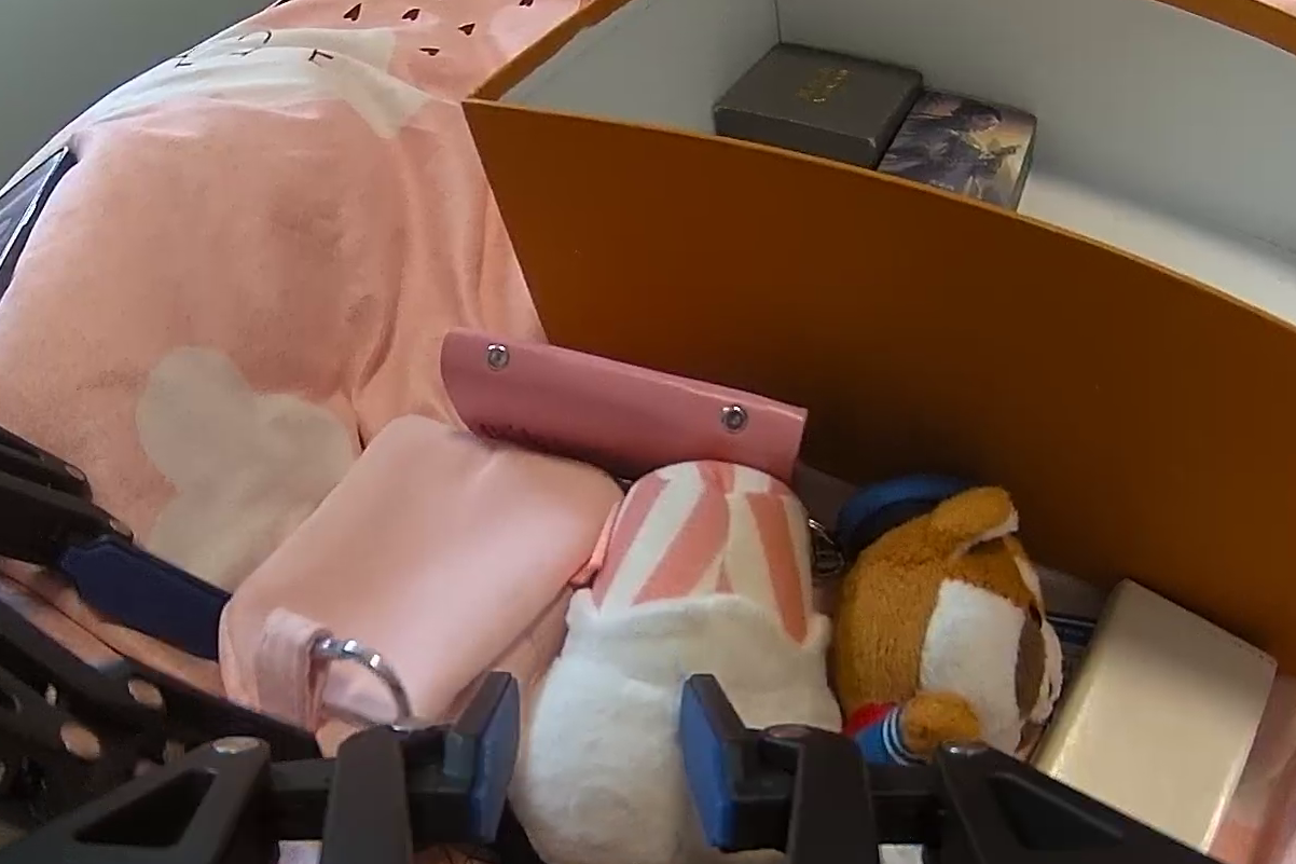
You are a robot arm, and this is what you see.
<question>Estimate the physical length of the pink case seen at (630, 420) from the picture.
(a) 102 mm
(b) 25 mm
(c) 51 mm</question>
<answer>a</answer>
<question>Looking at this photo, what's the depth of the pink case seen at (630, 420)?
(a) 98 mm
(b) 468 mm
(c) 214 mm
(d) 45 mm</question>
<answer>c</answer>
